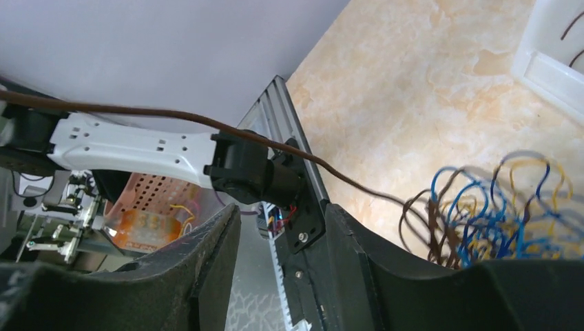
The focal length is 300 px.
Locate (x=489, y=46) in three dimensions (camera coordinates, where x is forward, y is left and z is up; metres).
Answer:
(0.308, -0.206, 0.126)

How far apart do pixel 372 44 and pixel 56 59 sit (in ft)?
1.896

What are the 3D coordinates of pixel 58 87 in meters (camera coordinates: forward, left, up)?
(0.594, 0.471, 0.161)

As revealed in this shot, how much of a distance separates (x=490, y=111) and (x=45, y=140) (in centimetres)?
49.5

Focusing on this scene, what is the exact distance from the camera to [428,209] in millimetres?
304

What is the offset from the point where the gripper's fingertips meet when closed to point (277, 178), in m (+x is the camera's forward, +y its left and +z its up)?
(0.283, 0.017, 0.004)

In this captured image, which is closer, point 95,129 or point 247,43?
point 95,129

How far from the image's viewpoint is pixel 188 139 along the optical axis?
1.269 ft

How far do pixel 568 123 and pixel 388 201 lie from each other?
17.2cm

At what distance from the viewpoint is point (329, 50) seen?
544mm

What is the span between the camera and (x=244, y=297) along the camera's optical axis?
1.601ft

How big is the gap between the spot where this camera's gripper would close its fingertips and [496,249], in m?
0.205

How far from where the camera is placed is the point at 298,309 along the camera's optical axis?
389mm

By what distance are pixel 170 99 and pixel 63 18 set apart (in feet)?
0.737

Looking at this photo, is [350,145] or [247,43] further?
[247,43]

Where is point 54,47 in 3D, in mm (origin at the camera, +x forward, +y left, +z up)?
(541, 438, 220)

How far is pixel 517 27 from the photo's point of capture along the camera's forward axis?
0.291 m

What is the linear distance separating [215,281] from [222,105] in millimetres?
653

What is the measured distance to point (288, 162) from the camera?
50.9cm

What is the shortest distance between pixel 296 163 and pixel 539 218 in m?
0.328

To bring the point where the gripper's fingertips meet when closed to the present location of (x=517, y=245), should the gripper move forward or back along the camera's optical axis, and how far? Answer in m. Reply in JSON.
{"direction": "forward", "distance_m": 0.087}

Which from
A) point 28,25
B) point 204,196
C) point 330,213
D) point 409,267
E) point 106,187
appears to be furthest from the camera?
point 106,187

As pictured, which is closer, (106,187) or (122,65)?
(122,65)

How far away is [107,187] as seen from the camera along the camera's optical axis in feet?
2.726

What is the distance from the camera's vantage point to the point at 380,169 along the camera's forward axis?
368mm

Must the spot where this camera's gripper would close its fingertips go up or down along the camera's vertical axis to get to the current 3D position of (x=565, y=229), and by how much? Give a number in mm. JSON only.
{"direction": "down", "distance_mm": 26}

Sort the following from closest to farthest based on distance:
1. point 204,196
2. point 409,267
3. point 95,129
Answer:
point 409,267 → point 95,129 → point 204,196
